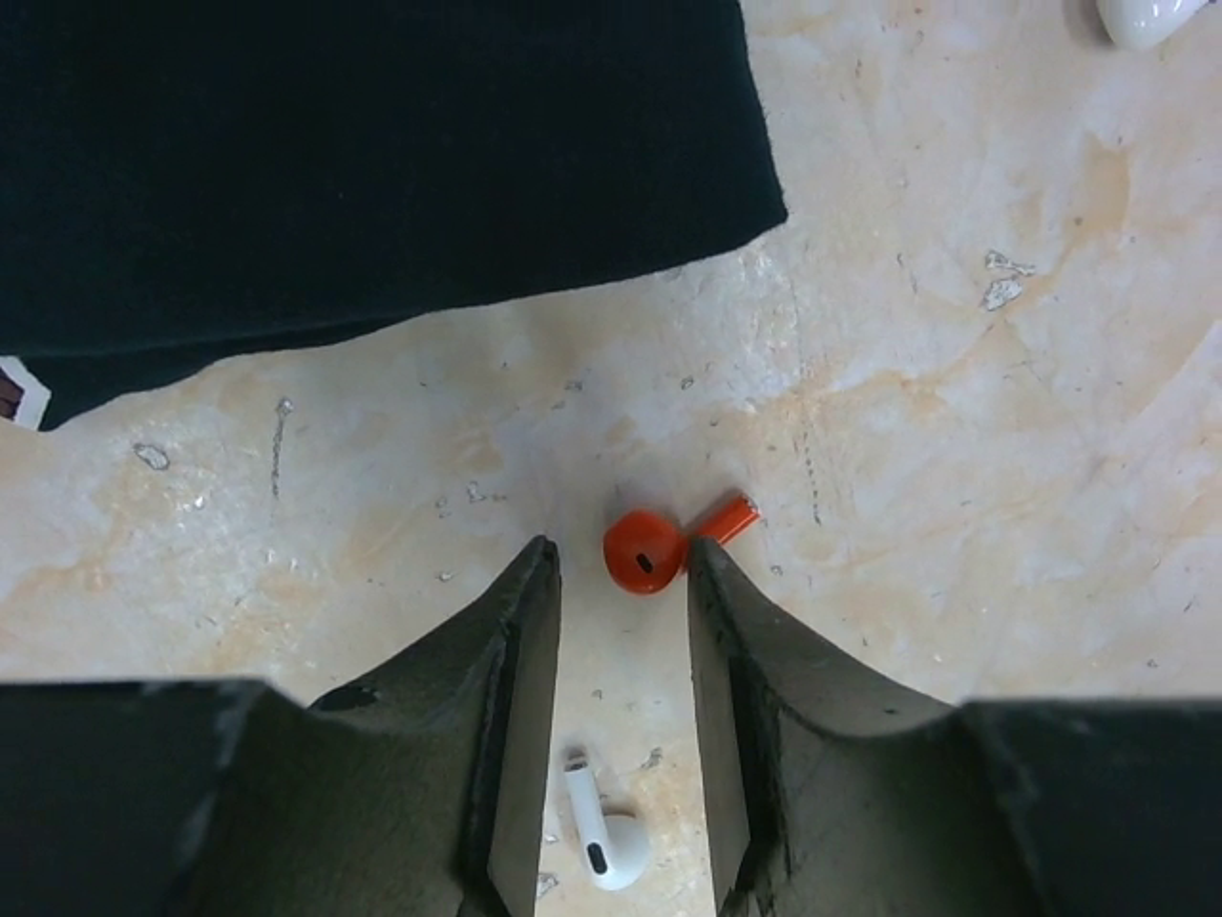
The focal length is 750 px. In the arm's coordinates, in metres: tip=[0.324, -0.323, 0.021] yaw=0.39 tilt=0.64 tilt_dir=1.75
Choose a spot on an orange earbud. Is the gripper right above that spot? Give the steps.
Orange earbud: pixel (642, 545)
Where the gripper would land: (625, 554)
Error right in the image ≈ 0.004 m
Error up in the image ≈ 0.002 m
Image right, in the arm's axes = (cos(yaw), sin(yaw)) = (cos(0.39), sin(0.39)) = (0.925, 0.380)
Image up, in the arm's axes = (-sin(yaw), cos(yaw)) = (-0.380, 0.925)
Move = error right × image right + error up × image up = 0.004 × (0.925, 0.380) + 0.002 × (-0.380, 0.925) = (0.003, 0.003) m
Goal = tip + move = (0.324, -0.323) + (0.003, 0.003) = (0.327, -0.320) m
Distance to move = √(0.003² + 0.003²) = 0.004 m
Lined up (within 0.02 m)? 0.004 < 0.02, so yes
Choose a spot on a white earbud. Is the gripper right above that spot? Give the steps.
White earbud: pixel (613, 839)
Where the gripper would land: (625, 554)
Error right in the image ≈ -0.003 m
Error up in the image ≈ -0.069 m
Image right, in the arm's axes = (cos(yaw), sin(yaw)) = (cos(0.39), sin(0.39)) = (0.925, 0.380)
Image up, in the arm's axes = (-sin(yaw), cos(yaw)) = (-0.380, 0.925)
Move = error right × image right + error up × image up = -0.003 × (0.925, 0.380) + (-0.069) × (-0.380, 0.925) = (0.023, -0.065) m
Goal = tip + move = (0.324, -0.323) + (0.023, -0.065) = (0.347, -0.388) m
Distance to move = √(0.023² + (-0.065)²) = 0.069 m
Lined up (within 0.02 m)? 0.069 ≥ 0.02, so no
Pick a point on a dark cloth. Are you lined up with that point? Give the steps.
Dark cloth: pixel (249, 176)
Where the gripper would land: (625, 554)
Error right in the image ≈ -0.051 m
Error up in the image ≈ 0.066 m
Image right, in the arm's axes = (cos(yaw), sin(yaw)) = (cos(0.39), sin(0.39)) = (0.925, 0.380)
Image up, in the arm's axes = (-sin(yaw), cos(yaw)) = (-0.380, 0.925)
Move = error right × image right + error up × image up = -0.051 × (0.925, 0.380) + 0.066 × (-0.380, 0.925) = (-0.072, 0.042) m
Goal = tip + move = (0.324, -0.323) + (-0.072, 0.042) = (0.252, -0.281) m
Distance to move = √((-0.072)² + 0.042²) = 0.083 m
Lined up (within 0.02 m)? 0.083 ≥ 0.02, so no
